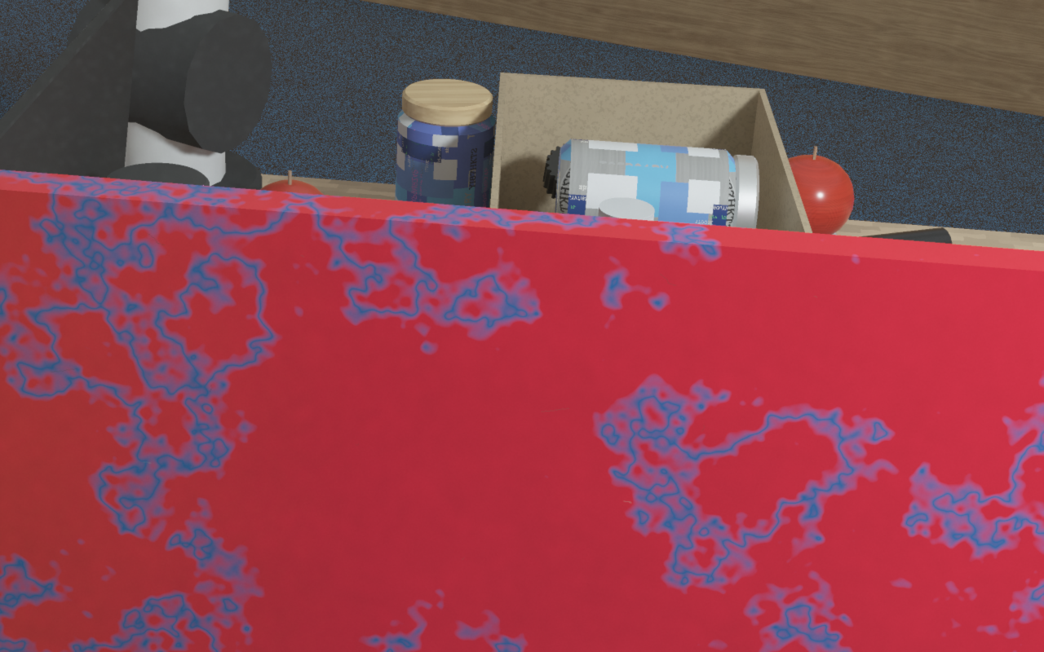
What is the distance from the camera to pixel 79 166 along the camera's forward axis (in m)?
1.123

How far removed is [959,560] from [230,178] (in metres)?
0.765

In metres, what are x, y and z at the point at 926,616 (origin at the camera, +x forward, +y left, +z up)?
(0.759, -0.171, -0.123)

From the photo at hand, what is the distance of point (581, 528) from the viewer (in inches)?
29.50

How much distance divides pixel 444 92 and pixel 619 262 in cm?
64.7

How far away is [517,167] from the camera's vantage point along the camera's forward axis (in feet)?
4.545

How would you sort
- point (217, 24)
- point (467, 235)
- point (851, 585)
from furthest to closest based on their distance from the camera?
point (217, 24) > point (851, 585) > point (467, 235)

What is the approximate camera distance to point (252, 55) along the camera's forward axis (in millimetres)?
1318

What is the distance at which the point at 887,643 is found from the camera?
766 millimetres

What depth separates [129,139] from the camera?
1321mm

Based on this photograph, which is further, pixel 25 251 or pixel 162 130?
pixel 162 130

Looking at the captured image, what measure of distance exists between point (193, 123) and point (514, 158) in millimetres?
250

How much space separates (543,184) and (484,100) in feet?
0.359

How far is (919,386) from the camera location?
711 mm

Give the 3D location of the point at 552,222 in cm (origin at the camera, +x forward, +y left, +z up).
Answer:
(70.1, -1.2, 4.1)

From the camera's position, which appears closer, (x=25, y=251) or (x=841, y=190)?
(x=25, y=251)

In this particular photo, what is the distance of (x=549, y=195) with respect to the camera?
54.93 inches
